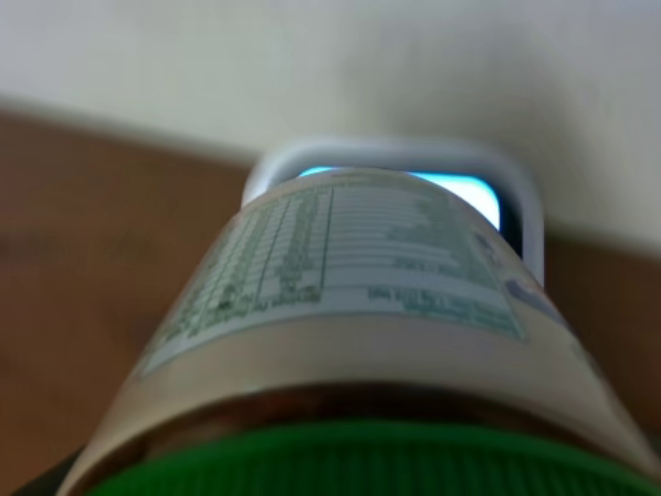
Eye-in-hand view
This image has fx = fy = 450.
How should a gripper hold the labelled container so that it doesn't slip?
Firmly around its sides

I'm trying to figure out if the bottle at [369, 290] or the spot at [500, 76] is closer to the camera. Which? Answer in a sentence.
Measured from the camera, the closer of the bottle at [369, 290] and the spot at [500, 76] is the bottle at [369, 290].

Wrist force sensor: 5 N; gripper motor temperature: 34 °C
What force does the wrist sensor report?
The wrist sensor reports a force of 5 N.

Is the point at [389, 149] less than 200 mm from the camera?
Yes

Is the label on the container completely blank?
No, it has printed text on it.

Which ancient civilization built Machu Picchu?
The Inca

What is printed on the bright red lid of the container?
The lid is green, not red, and no print can be seen on it.

